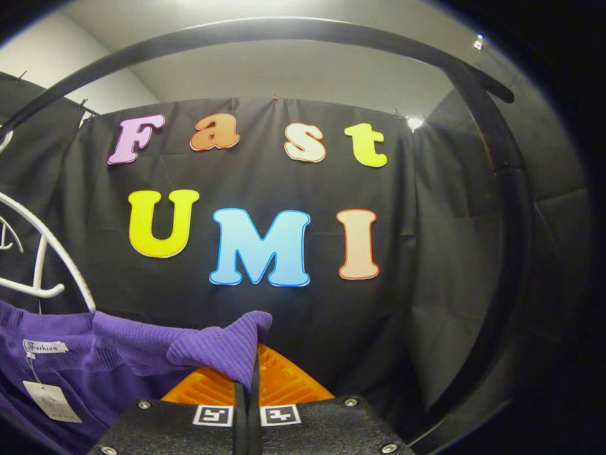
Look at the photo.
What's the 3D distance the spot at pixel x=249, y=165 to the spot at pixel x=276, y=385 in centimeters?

91.6 centimetres.

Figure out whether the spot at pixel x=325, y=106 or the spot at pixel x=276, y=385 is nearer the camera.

The spot at pixel x=276, y=385.

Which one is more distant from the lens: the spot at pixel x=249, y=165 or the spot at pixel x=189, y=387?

The spot at pixel x=249, y=165.

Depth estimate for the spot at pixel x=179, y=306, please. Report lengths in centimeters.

75.4 centimetres.

